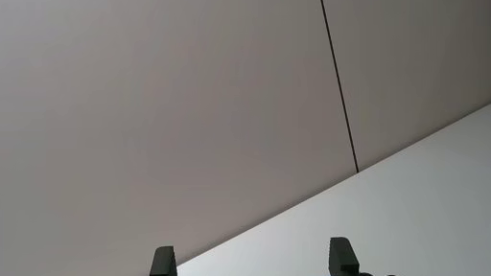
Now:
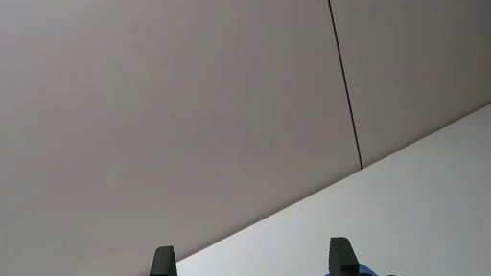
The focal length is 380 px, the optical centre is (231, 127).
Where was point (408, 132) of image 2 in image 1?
[404, 135]
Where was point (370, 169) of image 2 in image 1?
[367, 172]
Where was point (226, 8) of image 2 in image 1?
[223, 13]
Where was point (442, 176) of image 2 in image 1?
[439, 179]
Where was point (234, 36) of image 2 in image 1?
[231, 42]
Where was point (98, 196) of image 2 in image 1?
[96, 203]
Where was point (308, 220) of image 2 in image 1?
[306, 224]
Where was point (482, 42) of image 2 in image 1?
[477, 45]
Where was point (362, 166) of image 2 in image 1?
[358, 169]
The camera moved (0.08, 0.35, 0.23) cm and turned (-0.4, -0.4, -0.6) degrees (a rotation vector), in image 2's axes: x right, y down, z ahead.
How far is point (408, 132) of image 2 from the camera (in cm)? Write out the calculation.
Same point in image 1: (404, 135)
Lens distortion: small
Without the rotation = (404, 135) rotated by (0.4, 0.4, 0.6) degrees = (407, 134)
Shift in y = 134 − 132 = 2 px, too small to triangulate
Estimated depth ≈ 71.8 cm
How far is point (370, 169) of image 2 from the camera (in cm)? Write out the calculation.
Same point in image 1: (367, 172)
Lens distortion: small
Without the rotation = (367, 172) rotated by (0.4, 0.4, 0.6) degrees = (369, 171)
Shift in y = 171 − 169 = 2 px, too small to triangulate
Estimated depth ≈ 67.5 cm
